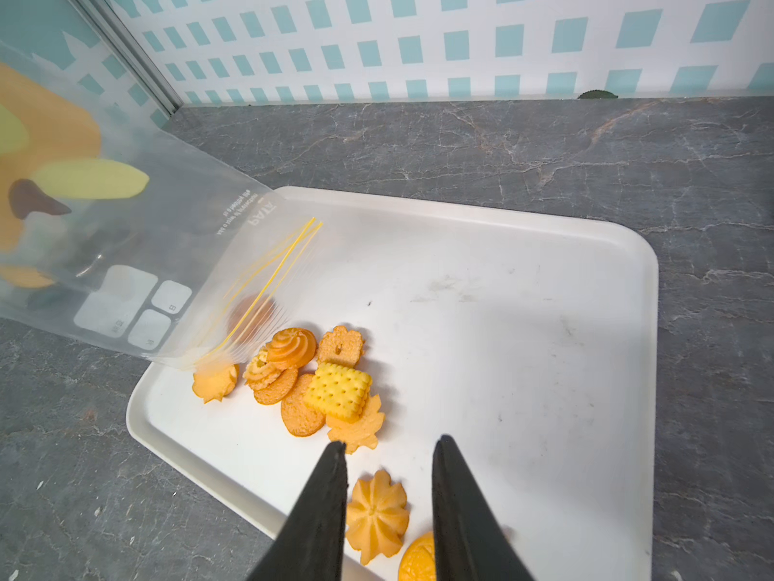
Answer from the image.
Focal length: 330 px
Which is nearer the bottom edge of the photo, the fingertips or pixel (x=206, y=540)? Pixel (x=206, y=540)
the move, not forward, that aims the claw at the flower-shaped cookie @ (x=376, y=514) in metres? Left 0.006 m, then down 0.120 m
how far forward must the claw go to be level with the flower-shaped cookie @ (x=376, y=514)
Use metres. Around 0.056 m
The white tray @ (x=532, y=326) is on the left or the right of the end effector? Right
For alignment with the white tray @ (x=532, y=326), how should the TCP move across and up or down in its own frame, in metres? Right 0.108 m, then down 0.048 m
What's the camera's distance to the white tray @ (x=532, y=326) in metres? Around 0.242 m
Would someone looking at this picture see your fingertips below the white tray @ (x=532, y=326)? Yes
